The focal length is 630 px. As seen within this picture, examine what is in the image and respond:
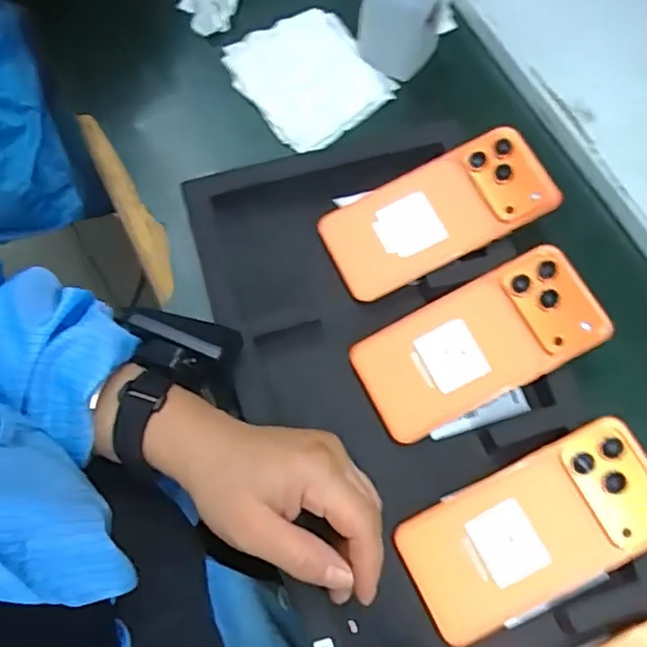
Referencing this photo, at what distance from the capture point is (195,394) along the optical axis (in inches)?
15.22

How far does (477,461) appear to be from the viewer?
0.42m

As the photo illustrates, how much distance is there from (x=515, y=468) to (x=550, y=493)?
2.6 centimetres

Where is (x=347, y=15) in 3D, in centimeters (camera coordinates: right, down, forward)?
(2.1, -27.0, 54.8)

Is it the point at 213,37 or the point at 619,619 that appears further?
the point at 213,37

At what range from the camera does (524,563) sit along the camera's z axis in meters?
0.38

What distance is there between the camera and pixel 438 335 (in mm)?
426

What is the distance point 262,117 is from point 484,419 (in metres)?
0.30

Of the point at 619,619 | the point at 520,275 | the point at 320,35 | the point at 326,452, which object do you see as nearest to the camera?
the point at 326,452

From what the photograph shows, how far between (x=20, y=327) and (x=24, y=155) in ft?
1.34

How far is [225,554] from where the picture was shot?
1.584 ft

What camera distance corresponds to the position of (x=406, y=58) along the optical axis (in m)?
0.52

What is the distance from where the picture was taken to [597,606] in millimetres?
381

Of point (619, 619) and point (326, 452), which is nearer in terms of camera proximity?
point (326, 452)

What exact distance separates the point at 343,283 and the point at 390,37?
21.4cm

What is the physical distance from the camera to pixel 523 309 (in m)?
0.43

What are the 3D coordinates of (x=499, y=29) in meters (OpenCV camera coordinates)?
(0.154, -0.257, 0.547)

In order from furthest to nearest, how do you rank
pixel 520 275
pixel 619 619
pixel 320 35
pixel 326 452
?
pixel 320 35
pixel 520 275
pixel 619 619
pixel 326 452

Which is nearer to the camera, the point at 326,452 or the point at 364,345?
the point at 326,452

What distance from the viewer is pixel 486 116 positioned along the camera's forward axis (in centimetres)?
48.3

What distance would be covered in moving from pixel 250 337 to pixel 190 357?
0.178 feet

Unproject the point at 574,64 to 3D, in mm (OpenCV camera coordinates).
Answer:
(213, -219, 530)

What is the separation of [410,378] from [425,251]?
0.09m
